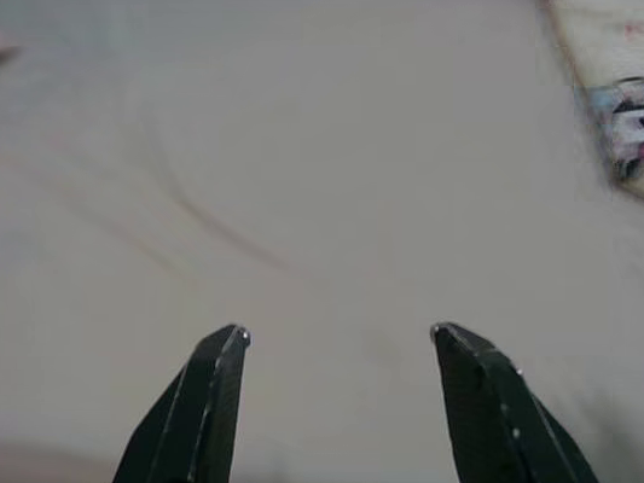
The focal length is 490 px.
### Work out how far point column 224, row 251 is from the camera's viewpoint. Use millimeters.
The camera is 482 mm from point column 224, row 251.

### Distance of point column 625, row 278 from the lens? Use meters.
About 0.487 m from the camera.

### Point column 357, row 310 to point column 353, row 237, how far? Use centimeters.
Straight line: 8.9 cm.

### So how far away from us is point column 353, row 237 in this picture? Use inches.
Its depth is about 19.8 in.

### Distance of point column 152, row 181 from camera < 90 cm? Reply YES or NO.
YES

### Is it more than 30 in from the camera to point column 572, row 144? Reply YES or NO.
NO

